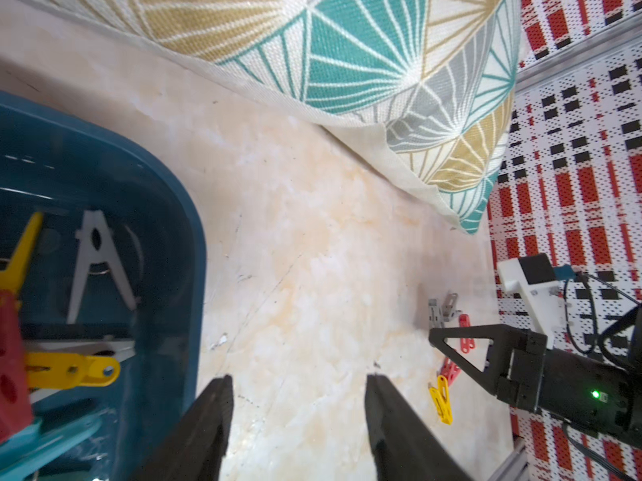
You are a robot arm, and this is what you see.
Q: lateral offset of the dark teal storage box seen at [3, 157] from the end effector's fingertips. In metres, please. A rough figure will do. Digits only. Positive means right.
-0.13

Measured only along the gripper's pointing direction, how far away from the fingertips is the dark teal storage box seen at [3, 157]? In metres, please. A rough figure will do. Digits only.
0.06

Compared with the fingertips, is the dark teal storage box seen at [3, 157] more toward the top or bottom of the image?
top

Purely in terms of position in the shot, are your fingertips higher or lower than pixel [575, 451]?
higher

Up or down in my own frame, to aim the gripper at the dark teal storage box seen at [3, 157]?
up

